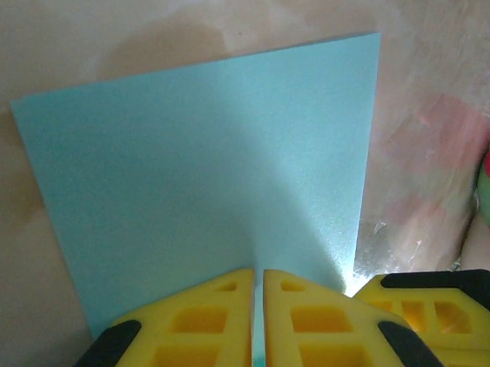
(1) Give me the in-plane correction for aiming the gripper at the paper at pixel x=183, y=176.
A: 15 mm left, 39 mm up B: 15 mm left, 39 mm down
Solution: A
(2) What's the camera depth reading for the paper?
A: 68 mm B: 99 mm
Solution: A
